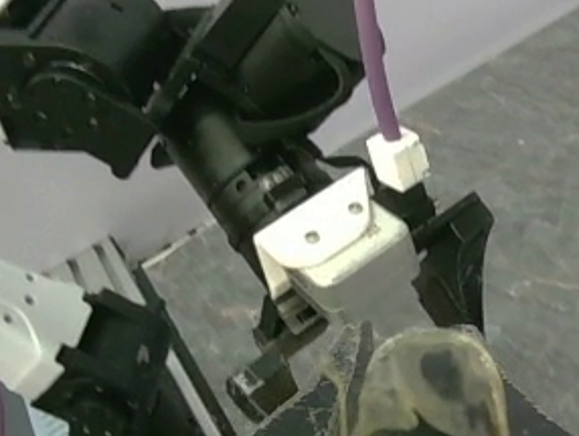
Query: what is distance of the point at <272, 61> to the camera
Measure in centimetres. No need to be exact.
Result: 35
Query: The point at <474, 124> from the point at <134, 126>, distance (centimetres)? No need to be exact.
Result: 51
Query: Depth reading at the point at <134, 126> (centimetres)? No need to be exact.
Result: 38
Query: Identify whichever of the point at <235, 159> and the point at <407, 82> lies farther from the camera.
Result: point at <407, 82>
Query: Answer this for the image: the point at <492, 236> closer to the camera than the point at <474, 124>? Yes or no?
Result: Yes.
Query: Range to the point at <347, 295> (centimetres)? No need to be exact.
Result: 29
